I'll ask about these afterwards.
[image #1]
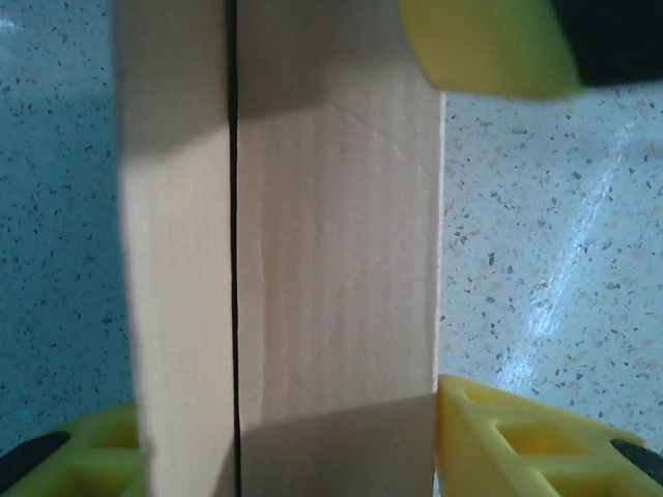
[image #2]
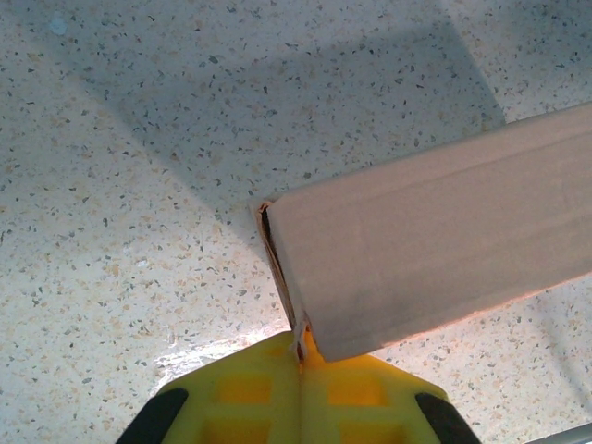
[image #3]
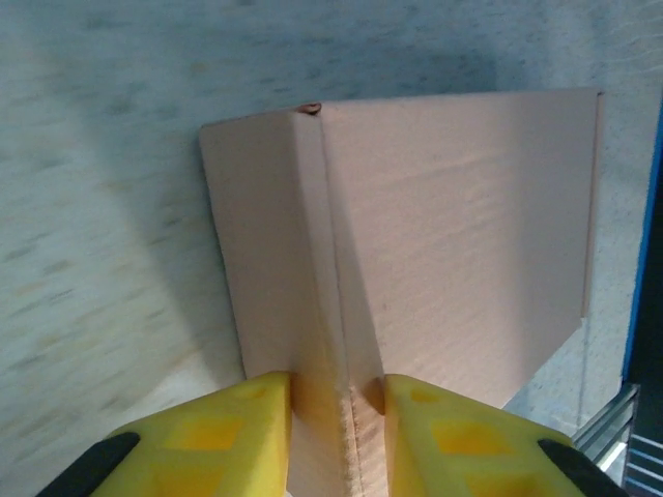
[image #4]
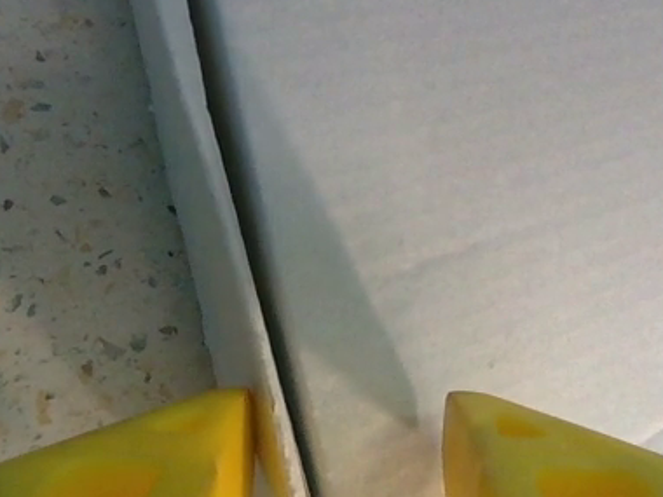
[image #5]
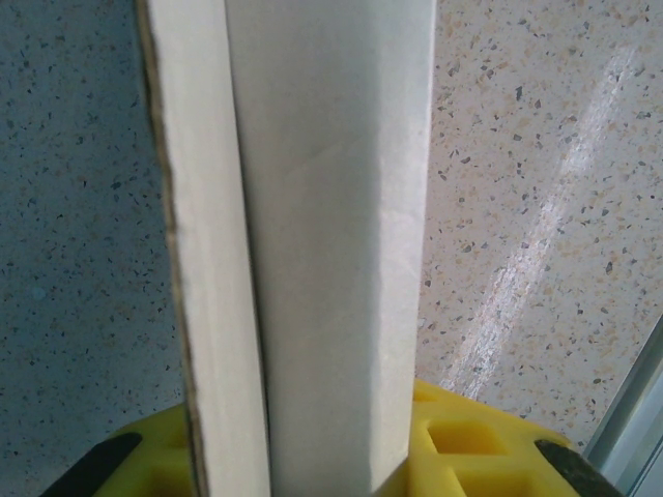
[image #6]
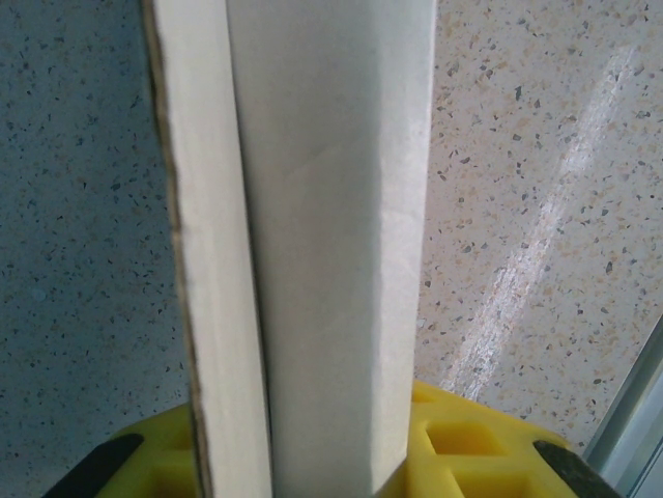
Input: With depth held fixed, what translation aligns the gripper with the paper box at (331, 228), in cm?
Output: 0.1 cm to the left, then 5.3 cm up.
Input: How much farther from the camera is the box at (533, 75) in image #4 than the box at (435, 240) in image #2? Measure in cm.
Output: 3.0 cm.
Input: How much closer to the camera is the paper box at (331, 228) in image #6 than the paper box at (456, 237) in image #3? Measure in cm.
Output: 5.7 cm.
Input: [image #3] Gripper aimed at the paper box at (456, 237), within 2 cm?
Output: No.
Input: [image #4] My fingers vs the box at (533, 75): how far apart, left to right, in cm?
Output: 3.0 cm to the right.
